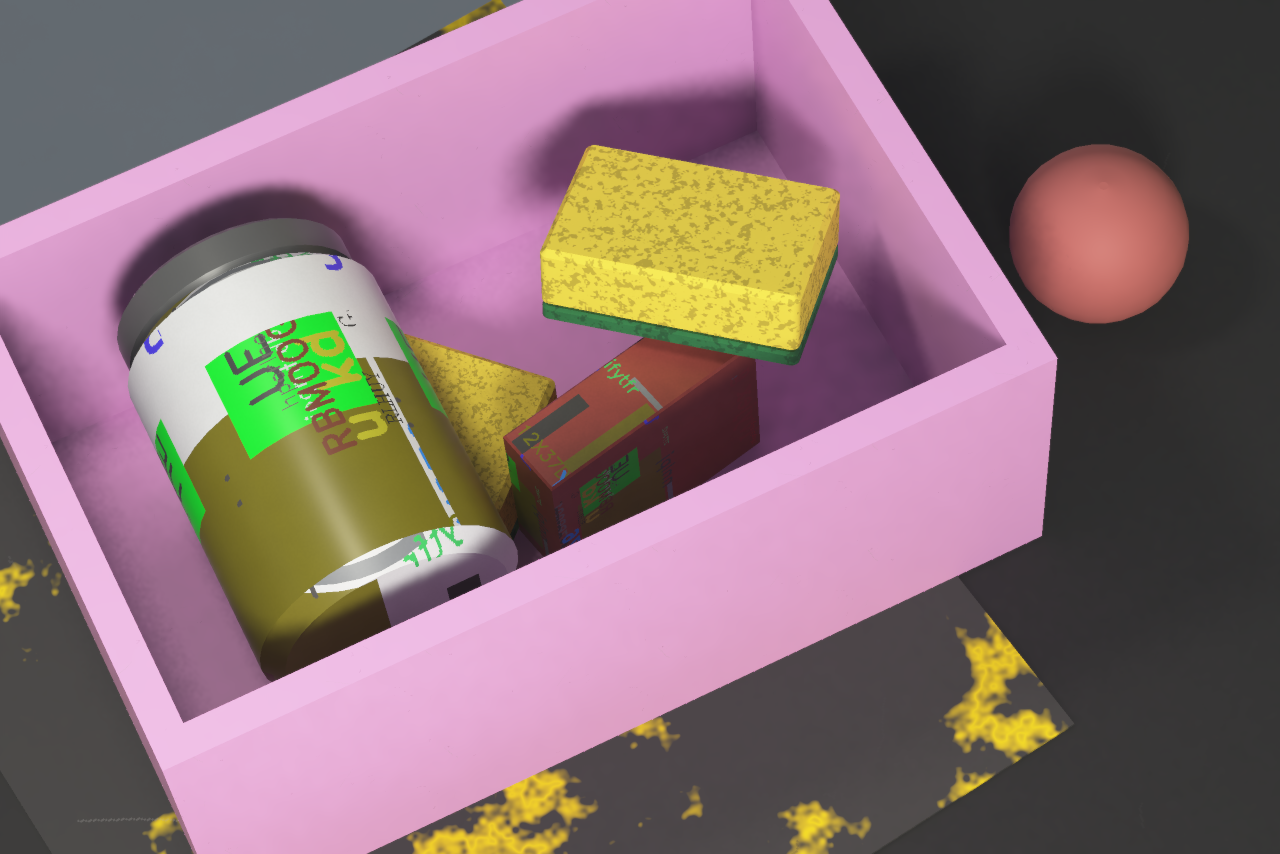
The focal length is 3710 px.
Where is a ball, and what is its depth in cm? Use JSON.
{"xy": [1099, 234], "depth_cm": 123.7}
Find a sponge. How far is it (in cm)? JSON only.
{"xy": [690, 254], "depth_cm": 118.7}
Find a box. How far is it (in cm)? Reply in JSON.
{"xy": [630, 439], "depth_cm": 119.7}
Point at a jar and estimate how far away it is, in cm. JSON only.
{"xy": [305, 441], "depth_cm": 114.0}
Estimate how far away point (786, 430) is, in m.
1.268
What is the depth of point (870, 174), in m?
1.209
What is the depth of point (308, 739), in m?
1.118
